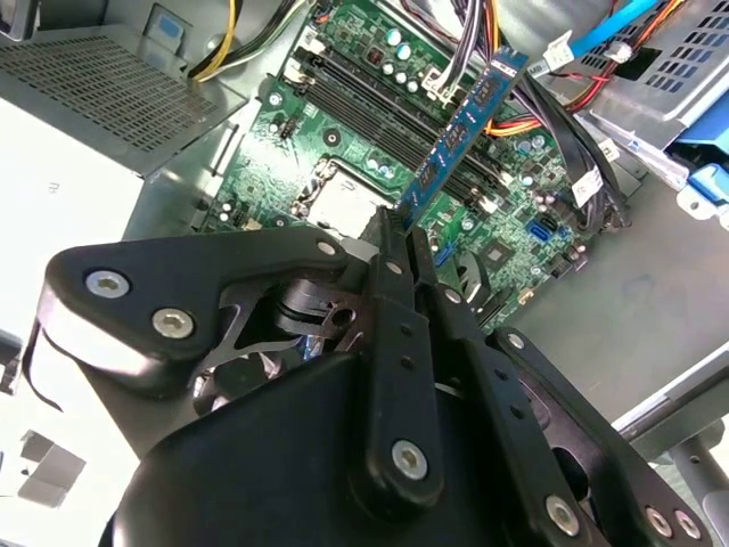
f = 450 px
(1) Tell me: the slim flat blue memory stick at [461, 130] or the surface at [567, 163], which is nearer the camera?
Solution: slim flat blue memory stick at [461, 130]
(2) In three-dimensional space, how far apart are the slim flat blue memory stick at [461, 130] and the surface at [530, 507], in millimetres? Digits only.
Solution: 120
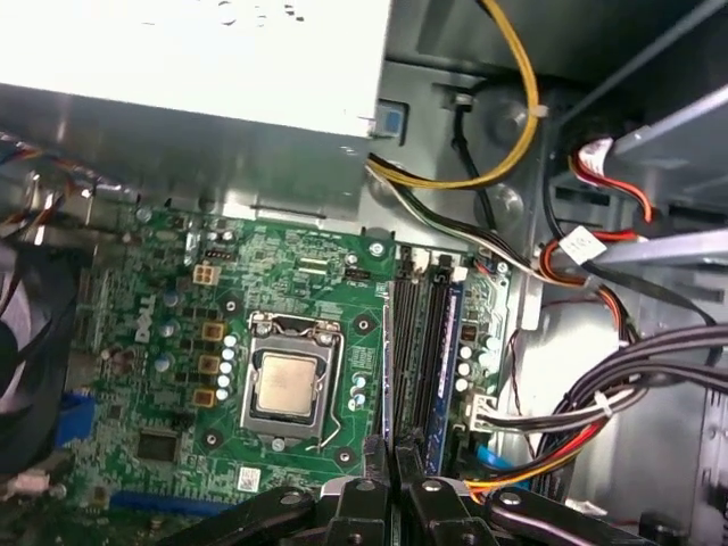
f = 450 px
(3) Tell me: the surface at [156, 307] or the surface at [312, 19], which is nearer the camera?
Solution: surface at [312, 19]
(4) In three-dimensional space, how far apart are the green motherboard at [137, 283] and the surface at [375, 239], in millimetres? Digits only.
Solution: 137
